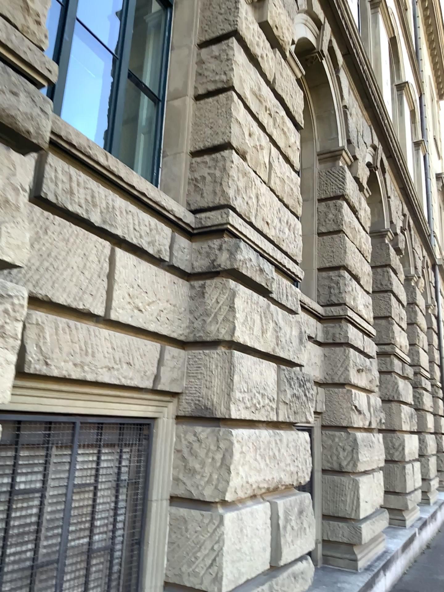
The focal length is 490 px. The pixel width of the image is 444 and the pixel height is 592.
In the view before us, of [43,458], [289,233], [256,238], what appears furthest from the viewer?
[289,233]

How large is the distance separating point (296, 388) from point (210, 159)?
202 centimetres

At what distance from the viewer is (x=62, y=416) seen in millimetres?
2734

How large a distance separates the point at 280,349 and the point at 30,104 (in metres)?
2.72

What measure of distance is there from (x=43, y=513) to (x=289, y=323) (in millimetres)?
2464

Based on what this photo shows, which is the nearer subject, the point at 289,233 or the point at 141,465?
the point at 141,465

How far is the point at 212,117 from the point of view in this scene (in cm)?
385

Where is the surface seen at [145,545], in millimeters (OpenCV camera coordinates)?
(-472, 1604, 3082)

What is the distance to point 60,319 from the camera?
2490mm

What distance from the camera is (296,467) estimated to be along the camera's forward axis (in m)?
4.03

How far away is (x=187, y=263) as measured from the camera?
3523mm

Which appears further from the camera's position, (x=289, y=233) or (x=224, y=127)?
(x=289, y=233)

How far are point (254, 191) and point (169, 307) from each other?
4.41ft

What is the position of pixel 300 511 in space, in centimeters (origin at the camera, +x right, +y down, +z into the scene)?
(65, 181, 403)

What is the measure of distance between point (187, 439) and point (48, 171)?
1.85 meters

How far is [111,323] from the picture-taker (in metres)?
2.84

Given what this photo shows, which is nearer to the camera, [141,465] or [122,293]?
[122,293]

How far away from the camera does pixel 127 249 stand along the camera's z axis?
9.90 feet

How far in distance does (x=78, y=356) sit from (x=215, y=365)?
3.20 ft

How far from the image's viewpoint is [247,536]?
11.0 feet

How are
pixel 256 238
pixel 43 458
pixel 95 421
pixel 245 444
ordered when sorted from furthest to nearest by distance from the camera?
1. pixel 256 238
2. pixel 245 444
3. pixel 95 421
4. pixel 43 458

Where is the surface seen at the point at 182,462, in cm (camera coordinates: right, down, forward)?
(-25, 112, 320)

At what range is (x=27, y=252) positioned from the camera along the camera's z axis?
7.46 feet
